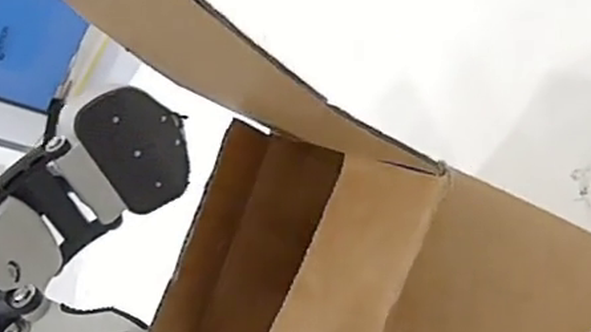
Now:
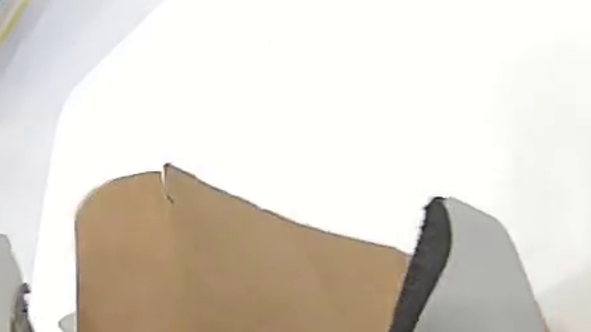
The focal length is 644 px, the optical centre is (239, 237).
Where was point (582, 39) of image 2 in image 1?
out of view
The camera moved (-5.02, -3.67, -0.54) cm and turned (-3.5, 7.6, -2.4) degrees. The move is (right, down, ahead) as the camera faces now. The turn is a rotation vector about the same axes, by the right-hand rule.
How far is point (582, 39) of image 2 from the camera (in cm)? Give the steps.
In image 1: out of view, so can't triangulate
Depth ≈ 23.2 cm
